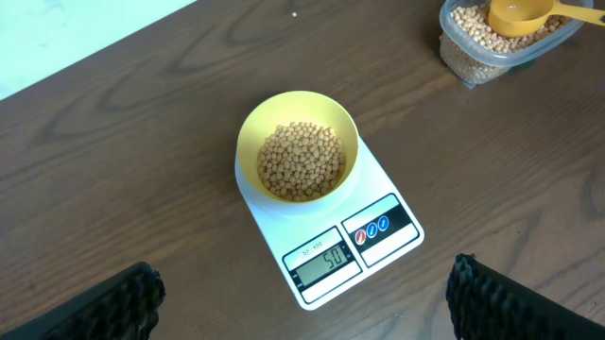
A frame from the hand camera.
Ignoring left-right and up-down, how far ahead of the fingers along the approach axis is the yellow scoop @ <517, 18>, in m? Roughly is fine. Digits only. 0.33
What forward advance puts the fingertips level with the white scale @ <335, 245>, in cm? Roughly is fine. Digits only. 19
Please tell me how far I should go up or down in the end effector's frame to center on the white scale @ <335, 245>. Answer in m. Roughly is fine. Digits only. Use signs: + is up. -0.14
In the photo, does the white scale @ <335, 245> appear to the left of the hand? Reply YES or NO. NO
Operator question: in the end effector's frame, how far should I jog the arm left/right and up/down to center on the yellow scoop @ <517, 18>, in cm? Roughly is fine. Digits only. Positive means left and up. (-25, 8)
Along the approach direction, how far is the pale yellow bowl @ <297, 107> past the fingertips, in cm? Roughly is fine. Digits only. 26
